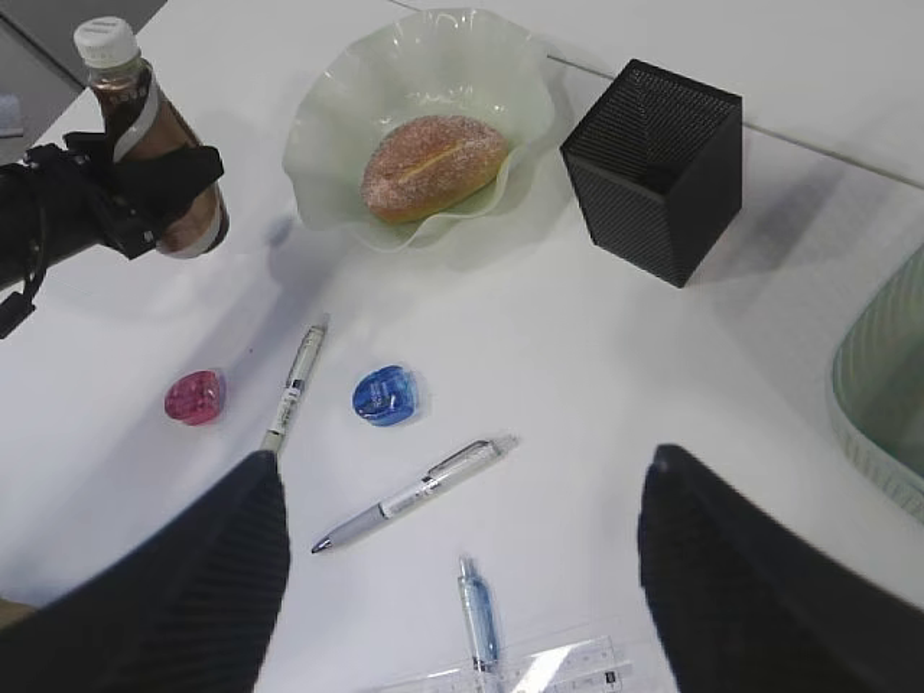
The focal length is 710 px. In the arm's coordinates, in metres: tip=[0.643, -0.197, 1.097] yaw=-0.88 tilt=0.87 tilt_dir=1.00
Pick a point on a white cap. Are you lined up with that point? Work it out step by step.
White cap: at (104, 39)
Spot straight below the gripper: (636, 563)
Offset right in the picture ≈ -0.251 m
Offset up in the picture ≈ 0.282 m
Picture right, in the arm's axes = (cos(yaw), sin(yaw)) = (cos(-0.88), sin(-0.88)) = (0.637, -0.771)
Picture up, in the arm's axes = (-sin(yaw), cos(yaw)) = (0.771, 0.637)
Move = offset right * picture right + offset up * picture up = -0.251 * (0.637, -0.771) + 0.282 * (0.771, 0.637) = (0.058, 0.373) m
Target = tip + move = (0.643, -0.197) + (0.058, 0.373) = (0.701, 0.176) m
Length of the move = sqrt(0.058^2 + 0.373^2) = 0.377 m
Lined up (within 0.02 m)? 0.377 >= 0.02, so no
